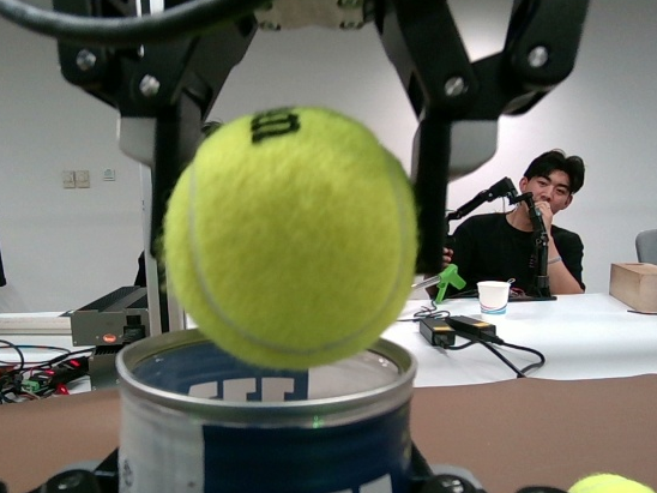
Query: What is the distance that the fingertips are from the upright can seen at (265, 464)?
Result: 3.2 in.
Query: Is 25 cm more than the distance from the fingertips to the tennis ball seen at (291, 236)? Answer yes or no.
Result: Yes.
